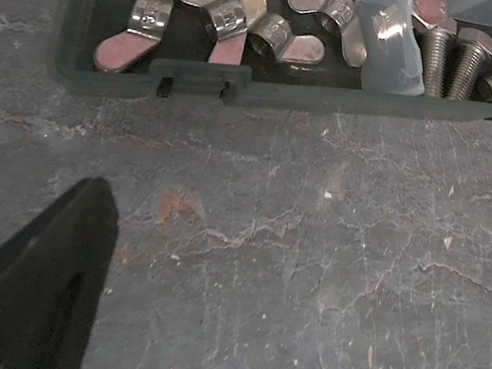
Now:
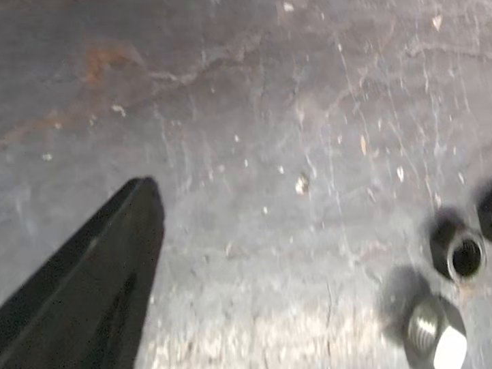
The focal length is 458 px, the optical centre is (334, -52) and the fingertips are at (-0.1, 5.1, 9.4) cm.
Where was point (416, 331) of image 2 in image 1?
out of view
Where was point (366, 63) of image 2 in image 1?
[384, 267]
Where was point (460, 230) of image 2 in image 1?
out of view
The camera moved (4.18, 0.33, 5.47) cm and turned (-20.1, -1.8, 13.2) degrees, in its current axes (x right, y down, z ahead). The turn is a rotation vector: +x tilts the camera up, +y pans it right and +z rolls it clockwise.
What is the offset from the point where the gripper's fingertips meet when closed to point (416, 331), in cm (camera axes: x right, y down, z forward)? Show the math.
Same point in image 1: out of view, so can't triangulate
Depth ≈ 18.6 cm
Right of the camera ≈ 3.3 cm
Down from the camera ≈ 14.6 cm
Offset = (right, down, depth) - fingertips = (3.3, 14.6, 18.6) - (-0.1, 5.1, 9.4) = (3.4, 9.5, 9.2) cm
Would the fingertips close on that exact spot? no
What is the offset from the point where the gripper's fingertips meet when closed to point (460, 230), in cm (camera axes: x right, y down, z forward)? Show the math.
Same point in image 1: out of view, so can't triangulate
Depth ≈ 19.9 cm
Right of the camera ≈ 5.5 cm
Down from the camera ≈ 11.5 cm
Offset = (right, down, depth) - fingertips = (5.5, 11.5, 19.9) - (-0.1, 5.1, 9.4) = (5.6, 6.4, 10.5) cm
Would the fingertips close on that exact spot? no
